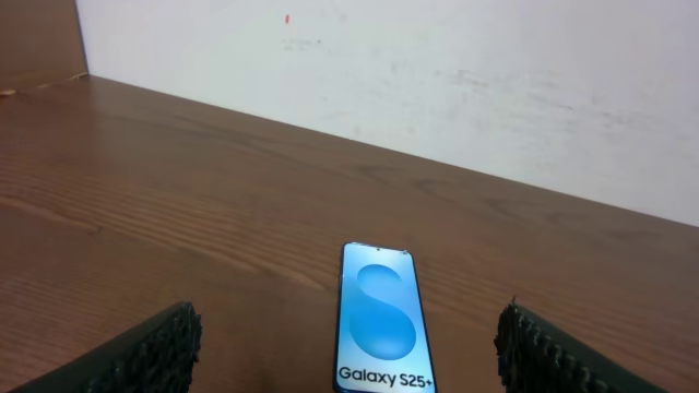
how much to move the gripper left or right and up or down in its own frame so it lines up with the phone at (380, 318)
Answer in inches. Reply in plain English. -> In gripper coordinates, pointing the fingers straight at the phone at (380, 318) calls for a shift of 1.0 in to the right and 5.9 in down.
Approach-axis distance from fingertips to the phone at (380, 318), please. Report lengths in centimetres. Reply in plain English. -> The axial distance from the jaws to the phone at (380, 318) is 15.2 cm.
